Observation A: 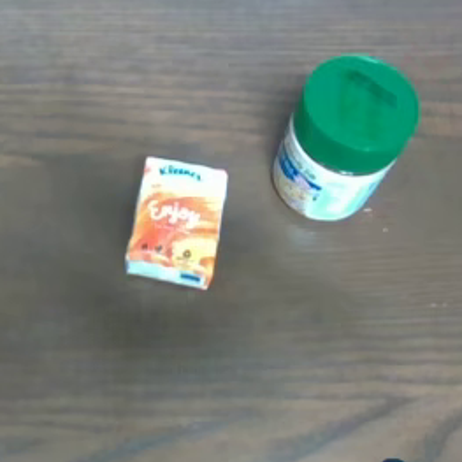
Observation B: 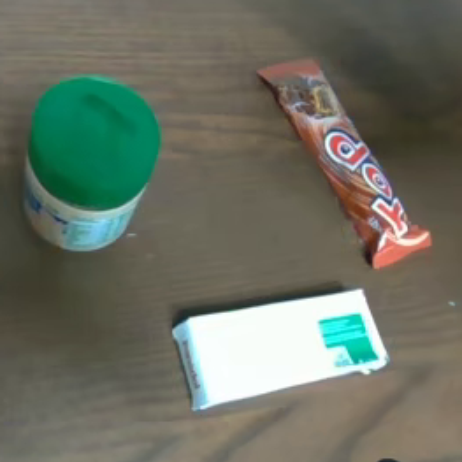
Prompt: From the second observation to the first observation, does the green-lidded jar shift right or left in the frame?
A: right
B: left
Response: A: right

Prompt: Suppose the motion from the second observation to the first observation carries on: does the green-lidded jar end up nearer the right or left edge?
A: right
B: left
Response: A: right

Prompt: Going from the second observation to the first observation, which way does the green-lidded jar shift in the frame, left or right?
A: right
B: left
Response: A: right

